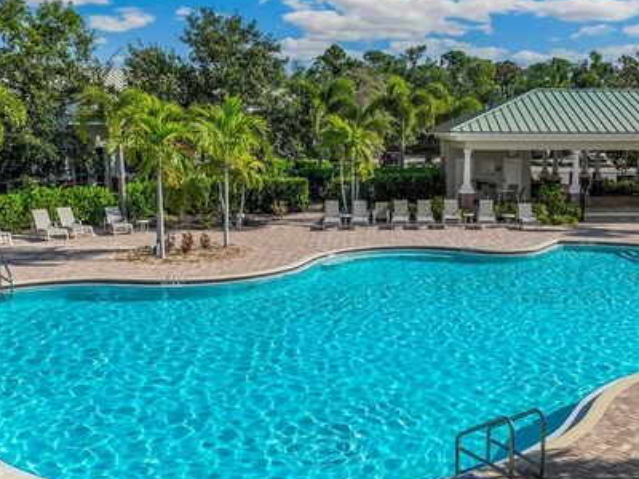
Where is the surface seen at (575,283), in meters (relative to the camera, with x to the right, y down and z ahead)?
(6.88, 1.18, 17.63)

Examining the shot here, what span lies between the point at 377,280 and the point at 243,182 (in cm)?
734

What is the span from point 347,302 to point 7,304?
26.3 ft

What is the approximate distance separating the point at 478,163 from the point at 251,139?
12.9 m

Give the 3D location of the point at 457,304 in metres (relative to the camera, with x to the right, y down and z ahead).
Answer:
(3.30, 1.54, 15.89)

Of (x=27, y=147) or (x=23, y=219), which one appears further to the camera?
(x=27, y=147)

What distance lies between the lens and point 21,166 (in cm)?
2950

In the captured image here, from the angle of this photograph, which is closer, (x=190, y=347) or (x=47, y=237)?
(x=190, y=347)

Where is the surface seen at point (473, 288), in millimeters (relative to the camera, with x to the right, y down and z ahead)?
(4024, 1270, 17346)

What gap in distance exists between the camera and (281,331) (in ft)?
46.3

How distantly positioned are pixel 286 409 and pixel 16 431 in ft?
12.4

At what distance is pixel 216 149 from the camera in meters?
20.4

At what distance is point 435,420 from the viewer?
992 cm

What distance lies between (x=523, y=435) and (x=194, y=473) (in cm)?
447

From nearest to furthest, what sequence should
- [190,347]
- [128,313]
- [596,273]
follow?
[190,347], [128,313], [596,273]

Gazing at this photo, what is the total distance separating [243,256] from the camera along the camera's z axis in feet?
66.7

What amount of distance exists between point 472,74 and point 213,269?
6169 centimetres

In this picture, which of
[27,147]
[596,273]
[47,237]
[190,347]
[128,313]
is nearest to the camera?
[190,347]

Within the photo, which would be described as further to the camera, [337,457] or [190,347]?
[190,347]

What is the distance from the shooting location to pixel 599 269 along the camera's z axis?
19.2m

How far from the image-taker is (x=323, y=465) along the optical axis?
346 inches

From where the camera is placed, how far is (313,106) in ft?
118

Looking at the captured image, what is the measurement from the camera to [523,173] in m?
30.0
